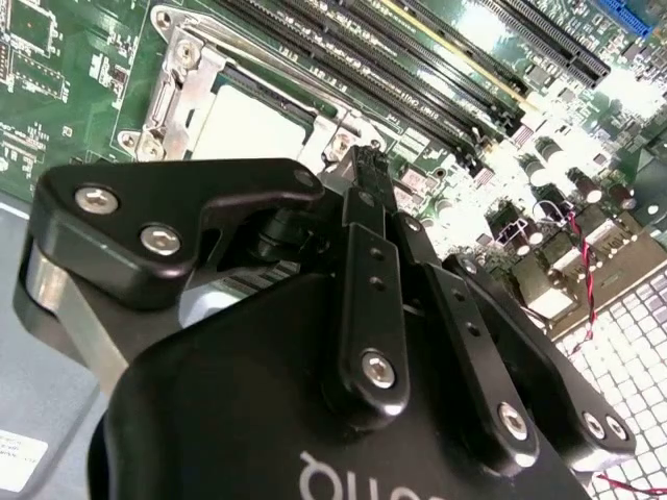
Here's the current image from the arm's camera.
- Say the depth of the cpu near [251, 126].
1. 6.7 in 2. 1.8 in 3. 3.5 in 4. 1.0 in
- 1
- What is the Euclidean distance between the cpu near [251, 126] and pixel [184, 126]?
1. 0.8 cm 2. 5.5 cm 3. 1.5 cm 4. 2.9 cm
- 4
